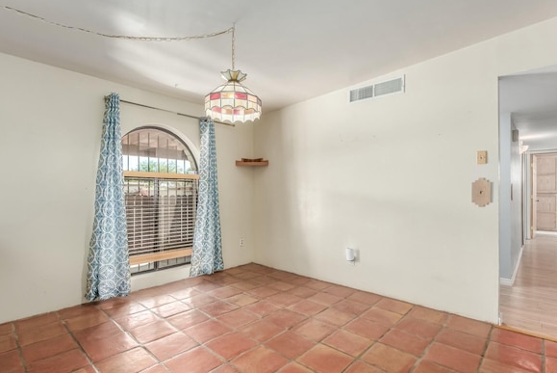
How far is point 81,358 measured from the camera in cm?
217

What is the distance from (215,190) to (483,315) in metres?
3.62

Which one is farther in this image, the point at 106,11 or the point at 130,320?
the point at 130,320

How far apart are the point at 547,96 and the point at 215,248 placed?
468 centimetres

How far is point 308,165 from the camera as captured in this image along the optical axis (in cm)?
428

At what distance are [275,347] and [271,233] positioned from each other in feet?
8.40

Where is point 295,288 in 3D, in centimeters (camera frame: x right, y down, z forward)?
(23, 138, 375)

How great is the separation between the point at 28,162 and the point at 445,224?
14.6ft

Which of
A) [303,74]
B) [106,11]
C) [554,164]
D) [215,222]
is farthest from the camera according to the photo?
[554,164]

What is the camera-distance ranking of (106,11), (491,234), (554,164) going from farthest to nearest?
(554,164) → (491,234) → (106,11)

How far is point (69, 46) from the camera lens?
270 cm

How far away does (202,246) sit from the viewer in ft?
13.9

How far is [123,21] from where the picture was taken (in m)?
2.29

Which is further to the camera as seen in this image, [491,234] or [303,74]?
[303,74]

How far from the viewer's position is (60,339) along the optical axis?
96.0 inches

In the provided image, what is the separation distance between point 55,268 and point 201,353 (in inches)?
81.9

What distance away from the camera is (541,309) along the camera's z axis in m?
3.01

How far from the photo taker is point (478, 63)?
2751 mm

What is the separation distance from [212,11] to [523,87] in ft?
10.3

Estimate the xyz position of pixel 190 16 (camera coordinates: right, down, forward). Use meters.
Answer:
(-0.69, -1.33, 2.24)

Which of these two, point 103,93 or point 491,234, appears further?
point 103,93

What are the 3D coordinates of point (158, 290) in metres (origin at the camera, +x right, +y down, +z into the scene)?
(-1.60, 1.39, 3.69)

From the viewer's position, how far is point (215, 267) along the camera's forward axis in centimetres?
445
